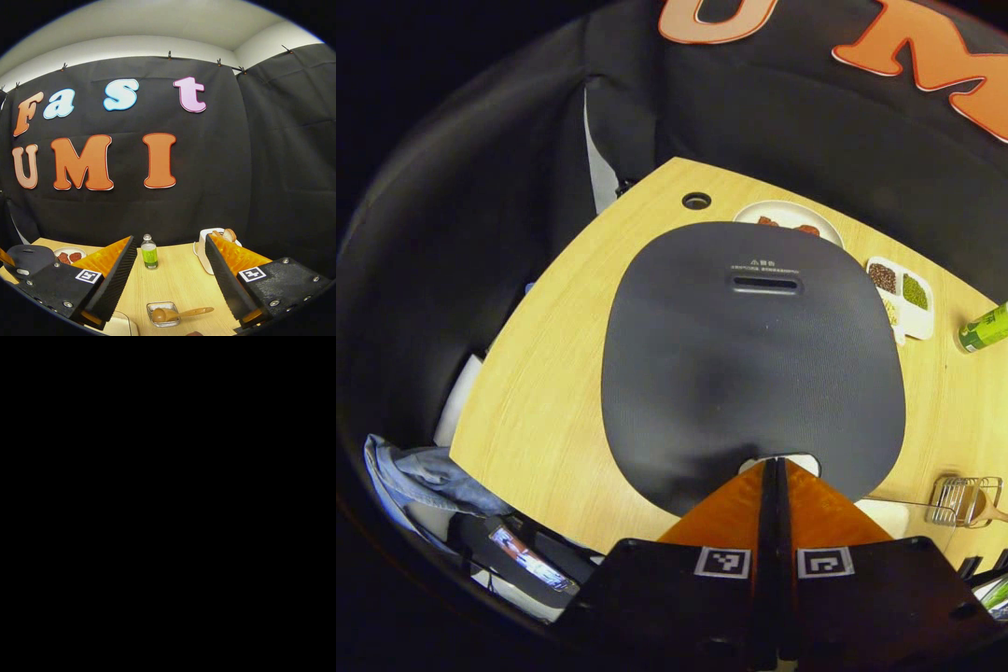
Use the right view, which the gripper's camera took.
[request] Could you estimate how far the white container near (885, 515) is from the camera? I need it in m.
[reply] The camera is 0.259m from the white container near (885, 515).
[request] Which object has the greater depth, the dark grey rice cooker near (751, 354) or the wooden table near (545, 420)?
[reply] The wooden table is further away.
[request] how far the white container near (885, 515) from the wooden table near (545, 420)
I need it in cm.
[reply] ~48.6cm
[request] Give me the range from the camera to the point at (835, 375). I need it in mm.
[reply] Estimated at 165mm.
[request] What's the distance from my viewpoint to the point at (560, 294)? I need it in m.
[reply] About 0.456m from the camera.
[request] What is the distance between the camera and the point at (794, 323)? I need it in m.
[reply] The depth is 0.183m.
